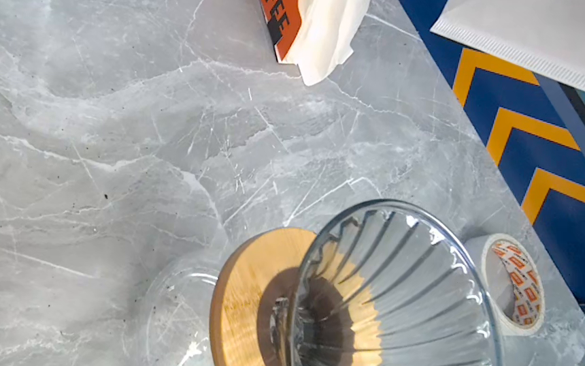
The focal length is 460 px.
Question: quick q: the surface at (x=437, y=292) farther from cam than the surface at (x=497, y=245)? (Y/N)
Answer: N

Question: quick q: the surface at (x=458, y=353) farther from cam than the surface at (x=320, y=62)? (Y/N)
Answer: N

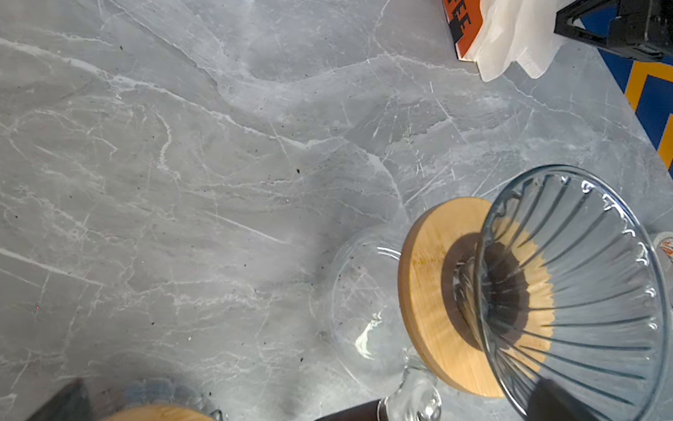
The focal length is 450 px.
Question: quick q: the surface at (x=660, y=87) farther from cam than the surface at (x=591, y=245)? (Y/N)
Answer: Y

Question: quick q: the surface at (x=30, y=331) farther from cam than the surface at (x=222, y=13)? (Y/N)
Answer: N

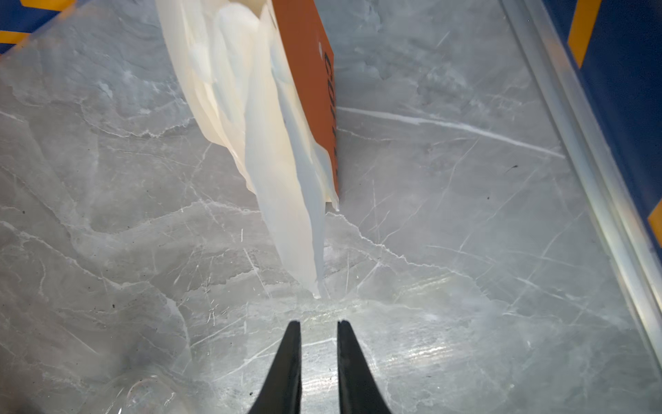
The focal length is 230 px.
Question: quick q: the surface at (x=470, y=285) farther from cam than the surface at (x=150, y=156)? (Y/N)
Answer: N

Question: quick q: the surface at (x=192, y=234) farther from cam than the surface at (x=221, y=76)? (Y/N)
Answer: Y

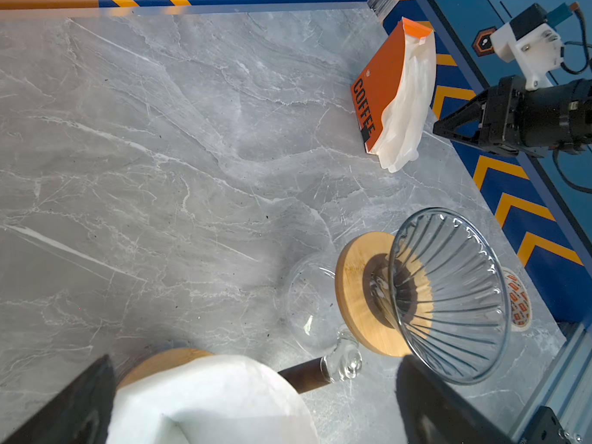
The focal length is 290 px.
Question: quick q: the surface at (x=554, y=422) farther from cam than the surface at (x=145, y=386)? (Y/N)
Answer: Y

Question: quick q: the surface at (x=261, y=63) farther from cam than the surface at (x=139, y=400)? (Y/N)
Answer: Y

